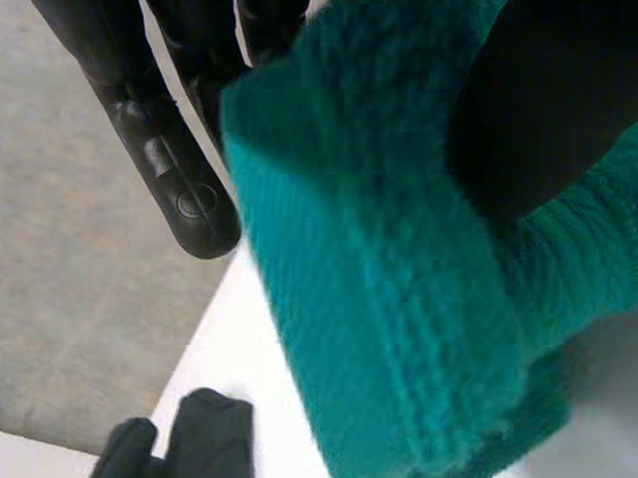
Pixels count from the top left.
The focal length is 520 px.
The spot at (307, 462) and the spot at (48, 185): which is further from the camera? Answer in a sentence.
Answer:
The spot at (48, 185) is more distant.
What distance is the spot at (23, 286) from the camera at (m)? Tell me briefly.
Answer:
Maybe 0.618 m.
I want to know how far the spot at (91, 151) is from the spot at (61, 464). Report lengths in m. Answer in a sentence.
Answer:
They're about 0.373 m apart.
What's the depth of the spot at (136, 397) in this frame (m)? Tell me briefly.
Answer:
Around 0.687 m.
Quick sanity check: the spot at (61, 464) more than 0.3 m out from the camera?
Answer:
Yes.
